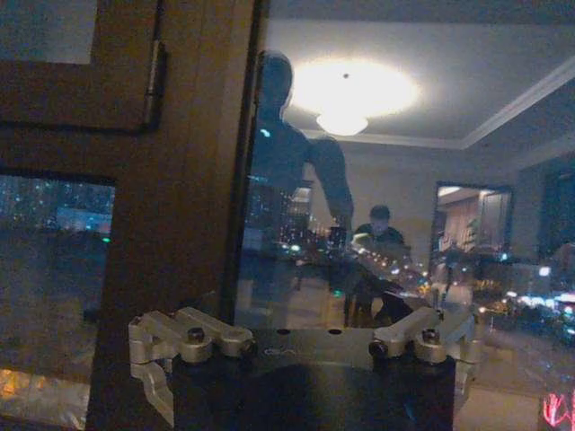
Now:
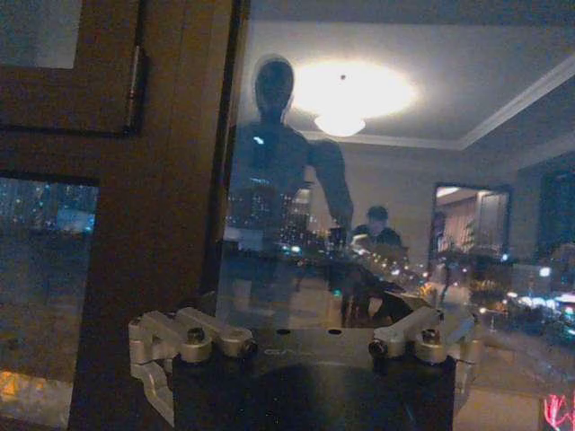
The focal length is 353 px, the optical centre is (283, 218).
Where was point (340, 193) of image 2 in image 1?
moved
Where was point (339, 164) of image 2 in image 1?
moved
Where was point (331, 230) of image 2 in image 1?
moved
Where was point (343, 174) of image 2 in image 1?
moved
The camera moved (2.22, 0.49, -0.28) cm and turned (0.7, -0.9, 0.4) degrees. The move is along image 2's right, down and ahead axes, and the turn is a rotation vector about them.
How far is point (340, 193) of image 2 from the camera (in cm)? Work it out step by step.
In image 1: it moved, so can't triangulate
Depth by eye ≈ 21.6 cm
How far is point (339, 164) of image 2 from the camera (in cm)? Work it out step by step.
In image 1: it moved, so can't triangulate
Depth by eye ≈ 22.0 cm
